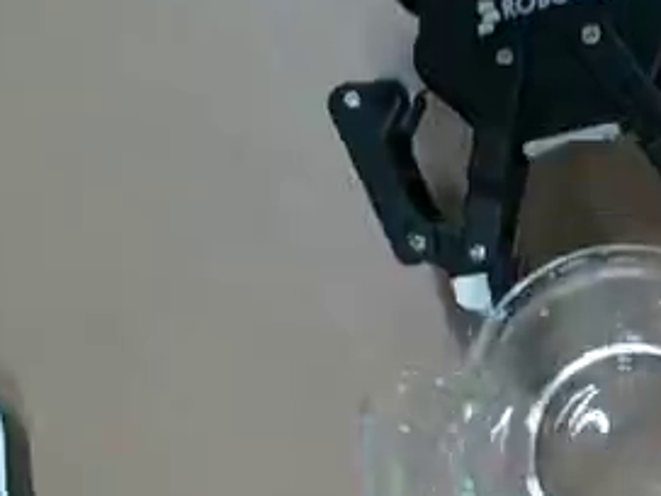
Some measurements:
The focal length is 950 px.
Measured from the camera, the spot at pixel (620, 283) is 24.2 cm away.
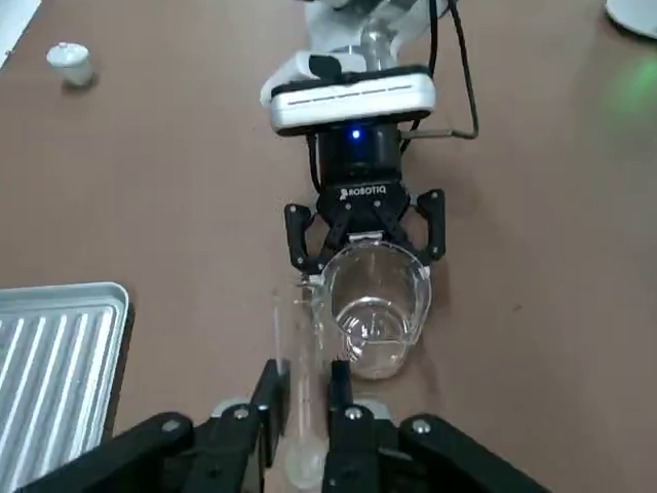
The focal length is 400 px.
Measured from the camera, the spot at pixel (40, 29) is 64.7 cm away.
